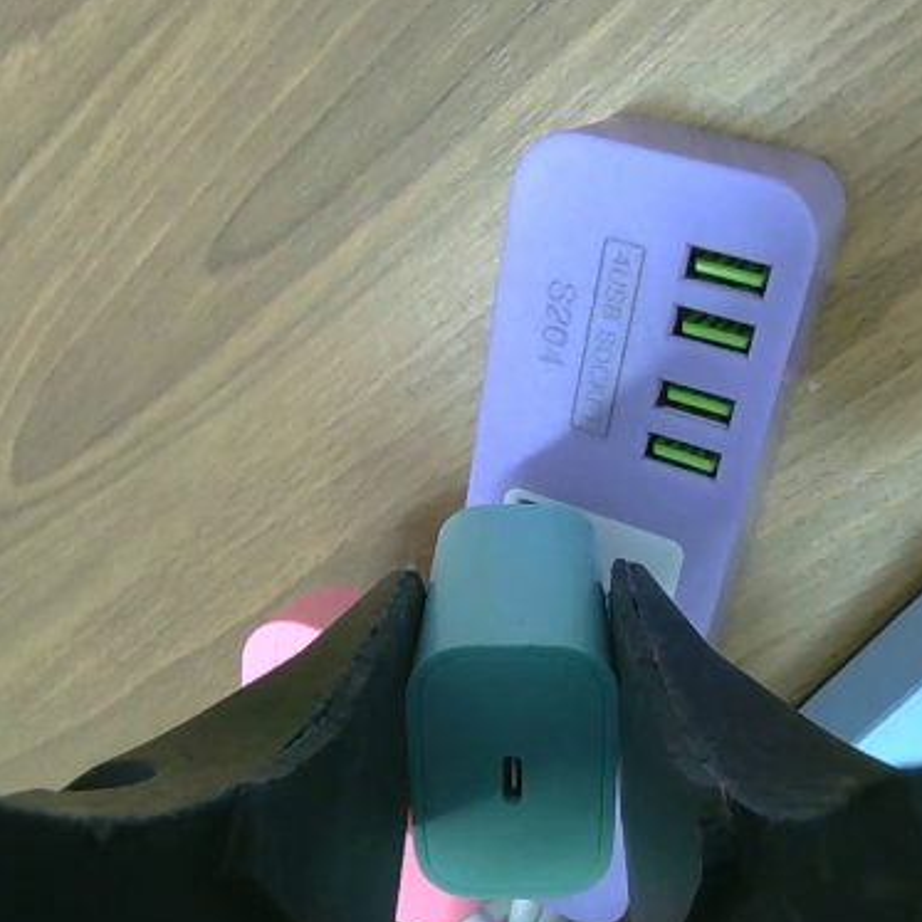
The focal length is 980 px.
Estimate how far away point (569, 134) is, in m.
0.144
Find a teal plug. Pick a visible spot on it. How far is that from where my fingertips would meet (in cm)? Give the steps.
Where the fingertips would meet: pixel (519, 593), depth ≈ 14.9 cm
Teal plug: pixel (512, 700), depth ≈ 12.4 cm
Ahead = object depth - fingertip depth = 12.4 - 14.9 = -2.5 cm
Right of the fingertips ≈ 0.0 cm
Down from the fingertips ≈ 1.0 cm
Total distance = sqrt(ahead^2 + right^2 + down^2) = sqrt((-2.5)^2 + 0.0^2 + 1.0^2) = 2.7 cm
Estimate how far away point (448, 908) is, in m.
0.193
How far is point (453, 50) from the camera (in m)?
0.178
